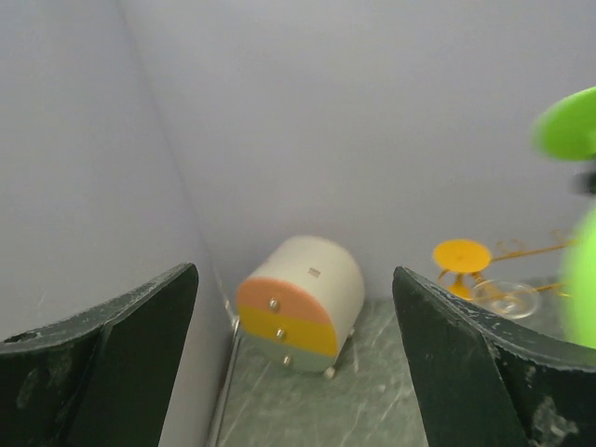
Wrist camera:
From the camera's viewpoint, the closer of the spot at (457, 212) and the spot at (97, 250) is the spot at (97, 250).
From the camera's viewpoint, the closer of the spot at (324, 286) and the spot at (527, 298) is the spot at (527, 298).
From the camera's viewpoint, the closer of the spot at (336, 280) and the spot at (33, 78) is the spot at (33, 78).
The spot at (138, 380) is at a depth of 10.2 cm.
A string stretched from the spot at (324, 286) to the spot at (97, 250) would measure 38.5 cm.
